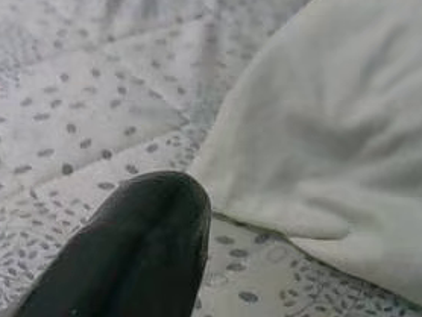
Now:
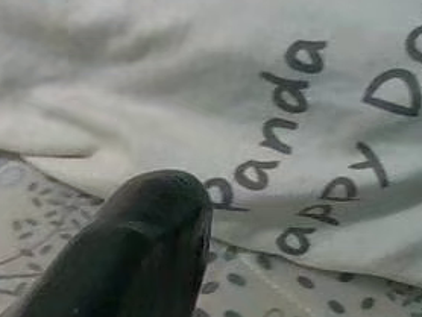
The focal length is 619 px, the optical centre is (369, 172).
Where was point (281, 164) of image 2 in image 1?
out of view
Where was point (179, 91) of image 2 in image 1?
out of view
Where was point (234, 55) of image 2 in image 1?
out of view
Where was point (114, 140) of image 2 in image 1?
[366, 224]
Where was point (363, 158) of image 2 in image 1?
out of view
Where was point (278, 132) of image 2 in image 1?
out of view
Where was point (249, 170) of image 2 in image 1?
out of view
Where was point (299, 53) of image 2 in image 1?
out of view
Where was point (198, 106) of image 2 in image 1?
out of view
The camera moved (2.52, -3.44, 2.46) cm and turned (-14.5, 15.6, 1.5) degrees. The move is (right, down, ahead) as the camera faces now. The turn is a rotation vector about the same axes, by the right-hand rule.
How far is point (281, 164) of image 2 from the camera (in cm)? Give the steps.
Match in image 1: out of view, so can't triangulate
Estimated depth ≈ 25.2 cm
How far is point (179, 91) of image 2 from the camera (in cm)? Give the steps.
Match in image 1: out of view, so can't triangulate
Estimated depth ≈ 25.0 cm
